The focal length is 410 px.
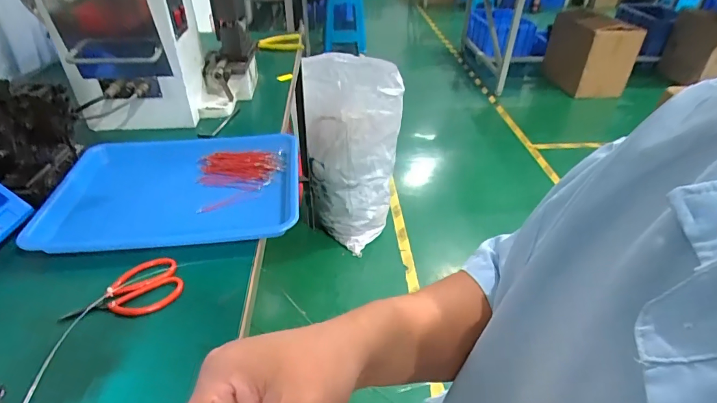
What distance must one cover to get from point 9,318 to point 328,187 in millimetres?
1060

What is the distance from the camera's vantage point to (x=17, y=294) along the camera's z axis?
1.541 ft

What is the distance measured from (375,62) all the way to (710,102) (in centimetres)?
119.4

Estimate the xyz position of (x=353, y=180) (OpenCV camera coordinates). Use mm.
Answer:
(-17, -72, 1420)

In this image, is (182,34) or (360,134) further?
(360,134)

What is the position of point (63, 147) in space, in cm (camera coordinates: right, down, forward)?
(-44.4, -8.2, 62.5)

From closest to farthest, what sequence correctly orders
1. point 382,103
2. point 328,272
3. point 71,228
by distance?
point 71,228, point 382,103, point 328,272

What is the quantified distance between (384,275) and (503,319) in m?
1.22

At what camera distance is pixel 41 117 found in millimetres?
576

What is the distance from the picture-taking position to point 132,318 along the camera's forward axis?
1.410 ft

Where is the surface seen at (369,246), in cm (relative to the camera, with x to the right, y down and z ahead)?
(4.0, 16.8, 156.4)

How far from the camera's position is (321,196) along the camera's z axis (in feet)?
4.98

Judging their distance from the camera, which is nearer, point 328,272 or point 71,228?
point 71,228

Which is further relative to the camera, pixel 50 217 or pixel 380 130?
pixel 380 130

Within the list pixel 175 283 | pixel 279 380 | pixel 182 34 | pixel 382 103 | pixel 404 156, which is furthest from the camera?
pixel 404 156

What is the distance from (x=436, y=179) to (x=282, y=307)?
44.45 inches

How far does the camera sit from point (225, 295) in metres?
0.46

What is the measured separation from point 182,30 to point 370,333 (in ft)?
2.15

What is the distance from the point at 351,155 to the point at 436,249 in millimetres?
538

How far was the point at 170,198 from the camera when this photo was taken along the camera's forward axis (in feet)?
1.94

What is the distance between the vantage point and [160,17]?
65.1 centimetres

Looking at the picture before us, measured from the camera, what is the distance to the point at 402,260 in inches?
61.25

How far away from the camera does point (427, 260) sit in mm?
1606
